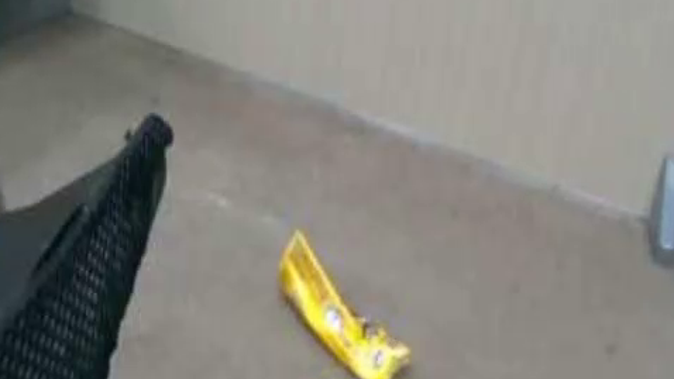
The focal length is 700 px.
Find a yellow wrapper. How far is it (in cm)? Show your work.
Pixel: (371, 354)
Edge pixels: (282, 256), (392, 375)
Apparent size = √((392 − 282)² + (375 − 256)²) = 162 px
True size ≈ 18.1 cm
Distance from the camera = focal length × true size / apparent size = 700 × 18.1 / 162 = 78.2 cm
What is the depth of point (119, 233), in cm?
9.9
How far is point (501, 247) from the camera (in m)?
1.096
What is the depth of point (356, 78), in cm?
134.6
